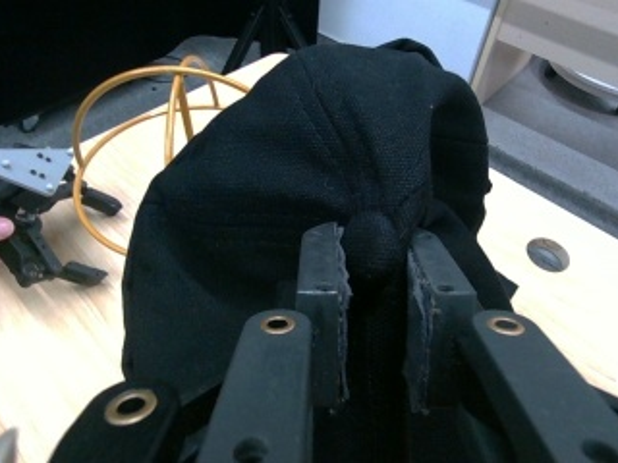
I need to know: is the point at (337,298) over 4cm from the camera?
Yep.
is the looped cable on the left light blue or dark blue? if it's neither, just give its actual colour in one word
orange
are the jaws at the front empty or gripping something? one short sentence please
they're gripping some dark fabric.
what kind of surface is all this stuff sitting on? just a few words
a light wooden tabletop
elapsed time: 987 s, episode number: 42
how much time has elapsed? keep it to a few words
987 seconds
